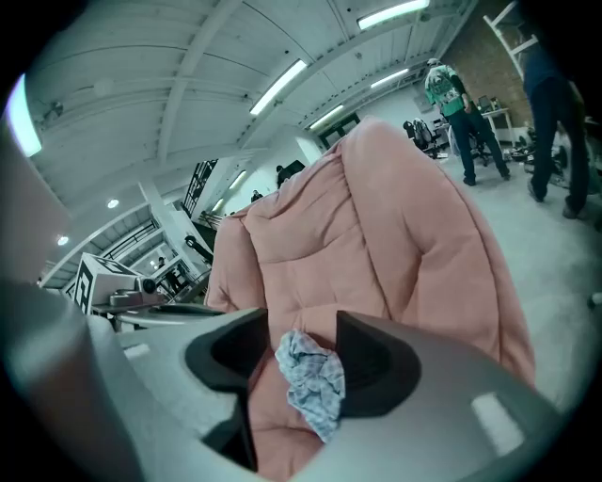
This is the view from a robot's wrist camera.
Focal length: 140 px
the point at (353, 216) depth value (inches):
12
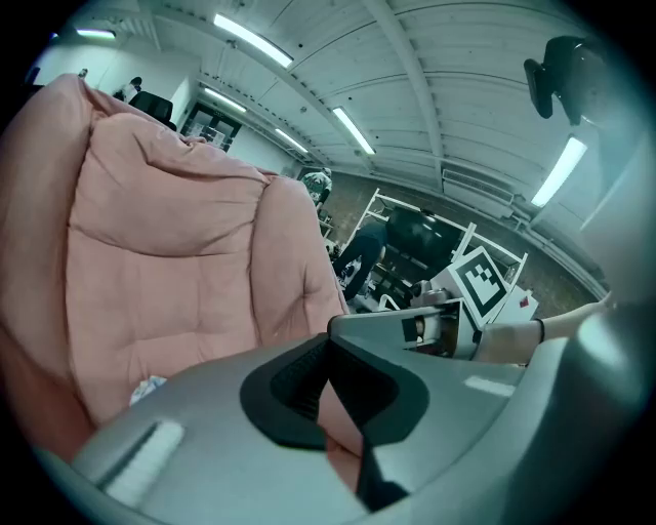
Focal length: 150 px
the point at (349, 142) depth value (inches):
122
